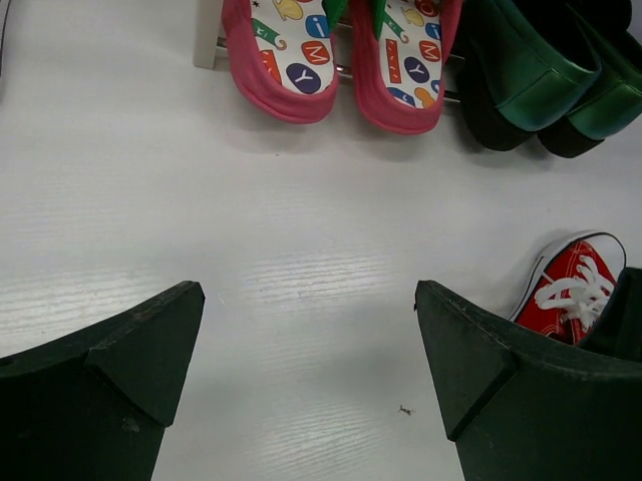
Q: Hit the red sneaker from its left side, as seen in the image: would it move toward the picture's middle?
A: no
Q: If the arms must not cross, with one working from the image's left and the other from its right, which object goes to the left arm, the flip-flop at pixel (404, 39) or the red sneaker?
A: the flip-flop
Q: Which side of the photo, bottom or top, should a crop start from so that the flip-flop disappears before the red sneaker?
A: top
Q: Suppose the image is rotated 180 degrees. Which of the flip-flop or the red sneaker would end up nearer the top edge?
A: the red sneaker
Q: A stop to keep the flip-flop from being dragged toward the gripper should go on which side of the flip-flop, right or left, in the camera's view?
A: left
